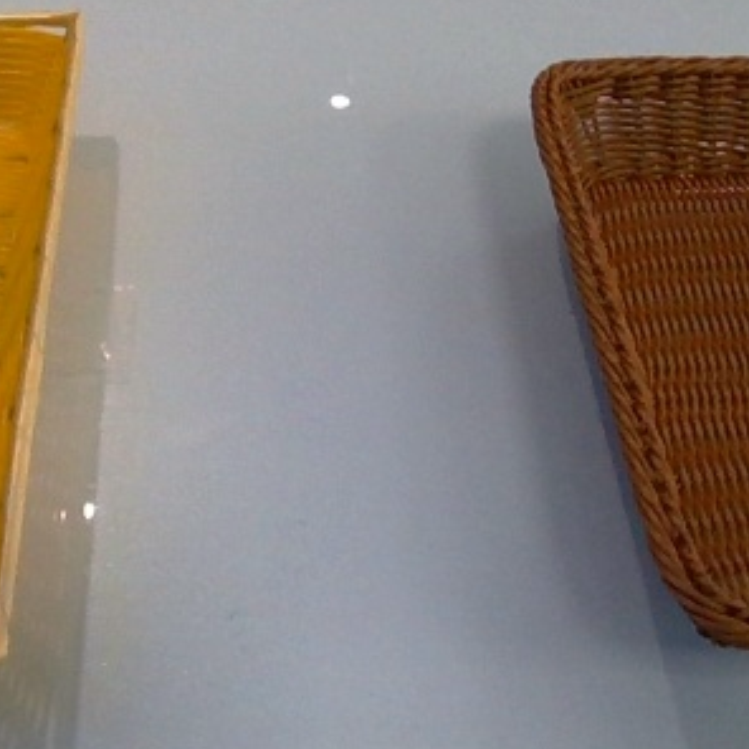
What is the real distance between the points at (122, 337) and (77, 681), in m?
0.179
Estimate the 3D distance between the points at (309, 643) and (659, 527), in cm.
15.4
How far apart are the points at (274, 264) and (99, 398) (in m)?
0.133
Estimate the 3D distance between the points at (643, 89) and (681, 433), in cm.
21.5
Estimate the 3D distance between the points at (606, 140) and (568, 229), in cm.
12.4
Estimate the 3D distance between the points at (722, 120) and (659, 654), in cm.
32.4
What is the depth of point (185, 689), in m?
0.408
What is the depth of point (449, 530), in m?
0.460
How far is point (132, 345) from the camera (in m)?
0.517
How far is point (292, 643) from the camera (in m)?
0.427
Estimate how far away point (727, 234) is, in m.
0.551
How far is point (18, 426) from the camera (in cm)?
40.5
